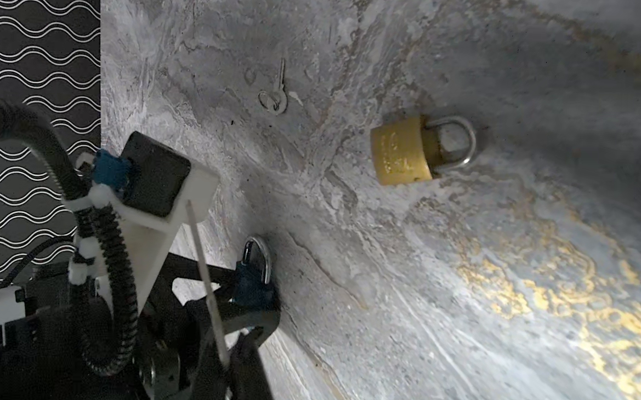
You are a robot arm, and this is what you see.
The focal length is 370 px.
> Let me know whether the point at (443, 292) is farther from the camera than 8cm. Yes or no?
yes
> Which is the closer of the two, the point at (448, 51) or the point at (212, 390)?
Looking at the point at (448, 51) and the point at (212, 390), the camera sits closer to the point at (212, 390).
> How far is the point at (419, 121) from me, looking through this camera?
The point at (419, 121) lies at roughly 16cm from the camera.
